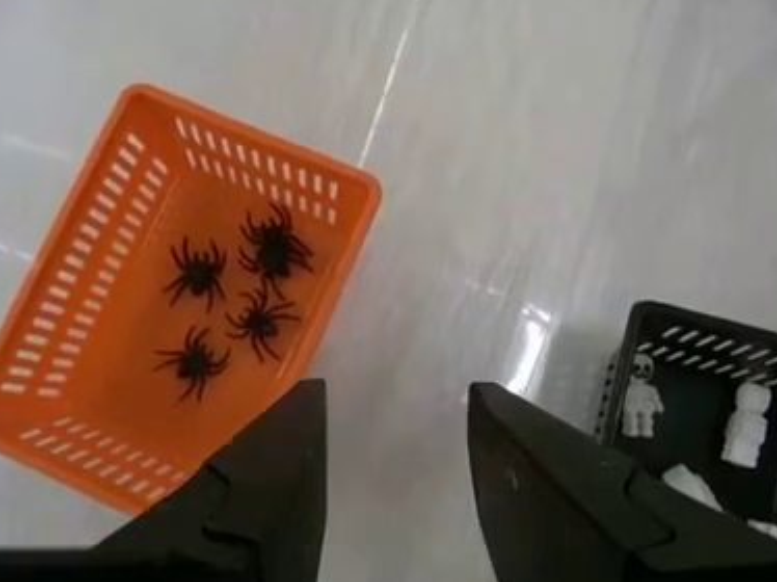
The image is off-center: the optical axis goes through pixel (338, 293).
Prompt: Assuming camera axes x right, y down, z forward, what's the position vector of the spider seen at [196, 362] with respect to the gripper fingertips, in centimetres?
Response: (-7.4, 1.2, 19.3)

